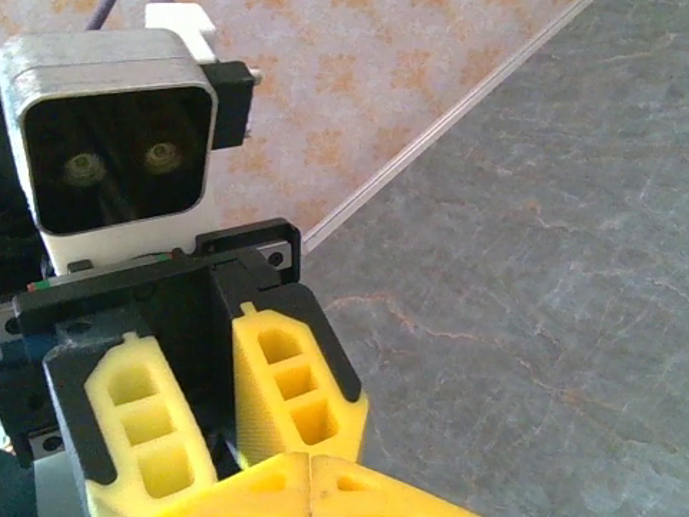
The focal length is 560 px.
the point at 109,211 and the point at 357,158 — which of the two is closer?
the point at 109,211

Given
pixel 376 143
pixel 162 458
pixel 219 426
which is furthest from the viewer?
pixel 376 143

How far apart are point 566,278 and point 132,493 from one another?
39.0cm

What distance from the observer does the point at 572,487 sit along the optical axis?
0.350 meters

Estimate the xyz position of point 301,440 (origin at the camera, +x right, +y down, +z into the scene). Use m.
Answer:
(-0.010, 0.043, 0.131)

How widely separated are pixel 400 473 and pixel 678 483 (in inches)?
7.23

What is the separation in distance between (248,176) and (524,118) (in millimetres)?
327

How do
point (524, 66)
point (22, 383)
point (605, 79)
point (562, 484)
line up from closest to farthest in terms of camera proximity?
point (22, 383), point (562, 484), point (605, 79), point (524, 66)

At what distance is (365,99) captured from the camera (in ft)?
2.261

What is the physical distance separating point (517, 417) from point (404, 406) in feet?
0.313

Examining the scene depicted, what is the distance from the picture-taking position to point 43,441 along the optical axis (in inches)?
6.54

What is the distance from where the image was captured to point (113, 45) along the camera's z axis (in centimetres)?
12.0

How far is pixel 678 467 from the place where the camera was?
32.4 centimetres

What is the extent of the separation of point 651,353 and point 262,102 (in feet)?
1.555

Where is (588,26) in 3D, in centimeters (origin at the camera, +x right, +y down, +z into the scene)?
(24.9, -23.8, 58.9)

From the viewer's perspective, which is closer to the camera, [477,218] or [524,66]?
[477,218]

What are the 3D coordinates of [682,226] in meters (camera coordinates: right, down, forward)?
(0.238, -0.022, 0.405)

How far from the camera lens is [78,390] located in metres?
0.124

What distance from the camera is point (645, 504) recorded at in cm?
32.3

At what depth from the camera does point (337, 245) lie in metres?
0.632

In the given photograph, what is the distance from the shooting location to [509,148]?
0.556 metres

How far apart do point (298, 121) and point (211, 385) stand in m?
0.542

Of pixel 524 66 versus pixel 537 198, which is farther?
pixel 524 66
